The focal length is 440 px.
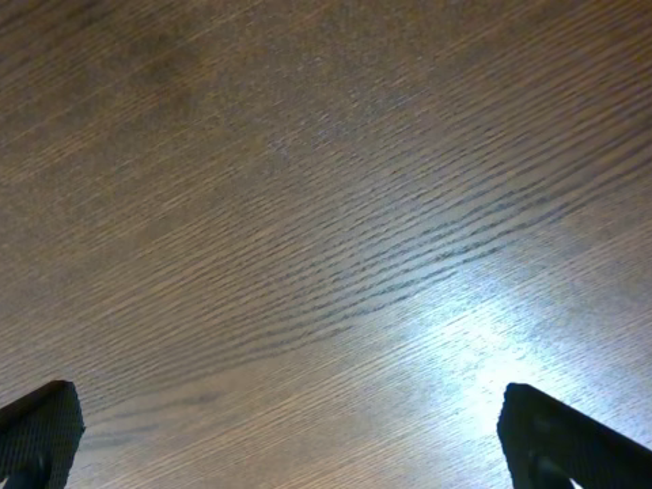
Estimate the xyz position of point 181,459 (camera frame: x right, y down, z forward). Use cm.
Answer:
(-7.7, 11.5, 22.8)

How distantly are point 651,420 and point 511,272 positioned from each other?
5.44 inches

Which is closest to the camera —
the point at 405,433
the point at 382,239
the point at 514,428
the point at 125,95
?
the point at 514,428

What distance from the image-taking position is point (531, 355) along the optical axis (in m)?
0.24

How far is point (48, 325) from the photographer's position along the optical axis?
7.65 inches

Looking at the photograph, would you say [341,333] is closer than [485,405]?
Yes

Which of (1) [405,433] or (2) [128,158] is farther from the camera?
(1) [405,433]

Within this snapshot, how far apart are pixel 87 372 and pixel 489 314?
0.664ft

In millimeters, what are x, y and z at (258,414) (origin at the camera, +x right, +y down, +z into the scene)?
(-35, 89, 228)

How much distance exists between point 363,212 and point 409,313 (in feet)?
0.19

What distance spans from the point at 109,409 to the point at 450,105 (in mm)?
218

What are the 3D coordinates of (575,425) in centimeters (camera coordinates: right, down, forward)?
(4.1, 3.0, 7.6)

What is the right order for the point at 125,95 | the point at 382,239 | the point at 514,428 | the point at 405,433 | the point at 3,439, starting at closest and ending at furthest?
the point at 3,439 < the point at 514,428 < the point at 125,95 < the point at 382,239 < the point at 405,433

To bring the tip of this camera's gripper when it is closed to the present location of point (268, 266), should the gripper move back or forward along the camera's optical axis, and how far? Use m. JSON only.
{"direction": "forward", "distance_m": 0.110}

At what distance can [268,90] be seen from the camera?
181 mm

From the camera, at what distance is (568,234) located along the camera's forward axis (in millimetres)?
226

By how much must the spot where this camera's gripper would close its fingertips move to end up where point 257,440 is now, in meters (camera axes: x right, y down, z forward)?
(-0.028, 0.070, 0.138)

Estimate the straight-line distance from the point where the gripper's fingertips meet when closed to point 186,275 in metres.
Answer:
0.12

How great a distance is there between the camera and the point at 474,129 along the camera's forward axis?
0.20 m

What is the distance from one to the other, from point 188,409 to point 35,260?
0.10 metres

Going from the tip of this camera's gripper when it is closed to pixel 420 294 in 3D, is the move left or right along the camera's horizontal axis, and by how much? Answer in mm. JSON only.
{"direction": "right", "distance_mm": 55}

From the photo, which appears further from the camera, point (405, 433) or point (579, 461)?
point (405, 433)

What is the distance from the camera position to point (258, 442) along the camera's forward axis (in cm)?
23.3

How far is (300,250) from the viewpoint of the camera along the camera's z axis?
0.20m

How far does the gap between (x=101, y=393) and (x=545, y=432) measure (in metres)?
0.20

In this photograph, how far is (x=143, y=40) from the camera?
167 millimetres

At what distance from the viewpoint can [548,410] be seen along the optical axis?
8.2cm
